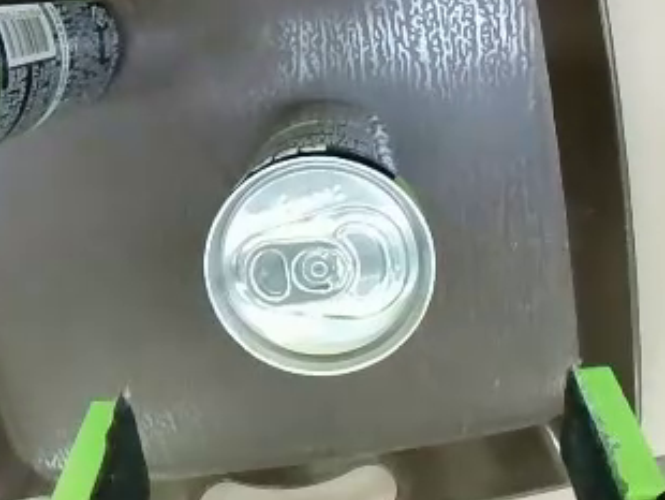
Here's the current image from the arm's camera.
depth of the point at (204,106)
0.279 m.
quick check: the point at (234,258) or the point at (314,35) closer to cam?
The point at (234,258).
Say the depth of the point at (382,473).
0.324 m.
